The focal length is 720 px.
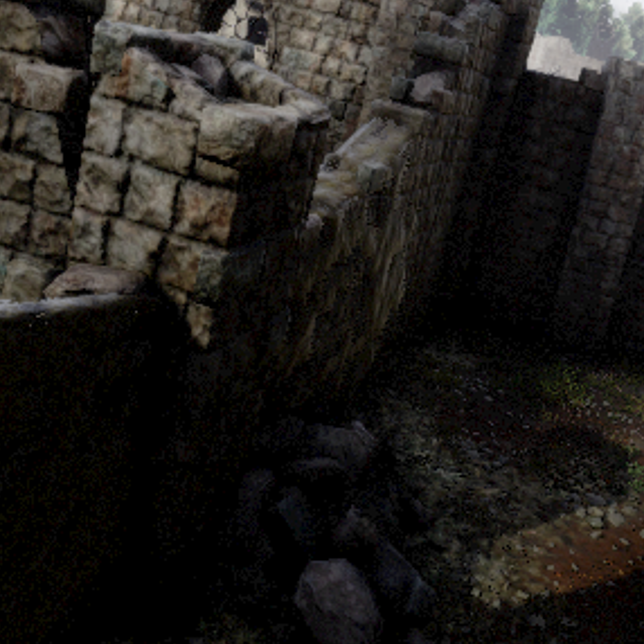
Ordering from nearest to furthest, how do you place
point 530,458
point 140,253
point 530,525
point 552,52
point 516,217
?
point 140,253, point 530,525, point 530,458, point 516,217, point 552,52

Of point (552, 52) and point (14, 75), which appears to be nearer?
point (14, 75)

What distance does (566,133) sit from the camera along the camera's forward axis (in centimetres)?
1452

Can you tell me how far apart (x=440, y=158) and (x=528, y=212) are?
4188mm

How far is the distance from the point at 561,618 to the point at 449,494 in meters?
2.32

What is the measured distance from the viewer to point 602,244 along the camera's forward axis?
48.5ft

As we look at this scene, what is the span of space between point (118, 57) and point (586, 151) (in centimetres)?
1166

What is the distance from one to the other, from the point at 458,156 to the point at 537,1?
12.2 feet

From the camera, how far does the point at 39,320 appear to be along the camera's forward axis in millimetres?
4714

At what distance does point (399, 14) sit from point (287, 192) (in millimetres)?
9697

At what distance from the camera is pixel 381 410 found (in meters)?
11.2

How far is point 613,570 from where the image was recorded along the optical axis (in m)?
8.32

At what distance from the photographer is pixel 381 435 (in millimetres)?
9636

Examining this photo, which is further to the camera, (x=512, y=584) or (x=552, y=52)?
(x=552, y=52)

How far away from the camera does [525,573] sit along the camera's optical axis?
8125mm

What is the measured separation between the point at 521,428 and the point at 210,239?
295 inches

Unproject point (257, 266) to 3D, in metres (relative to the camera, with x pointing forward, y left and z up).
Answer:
(6.06, 0.48, 0.47)

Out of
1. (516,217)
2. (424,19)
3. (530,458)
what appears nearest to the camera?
(530,458)

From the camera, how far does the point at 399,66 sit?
14.5m

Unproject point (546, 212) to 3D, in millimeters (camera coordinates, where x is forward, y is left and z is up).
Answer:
(15198, -4966, 2408)

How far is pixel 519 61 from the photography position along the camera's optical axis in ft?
44.4

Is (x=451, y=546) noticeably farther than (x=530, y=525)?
No

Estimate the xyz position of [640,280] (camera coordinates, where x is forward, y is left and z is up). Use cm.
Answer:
(1528, -720, 90)
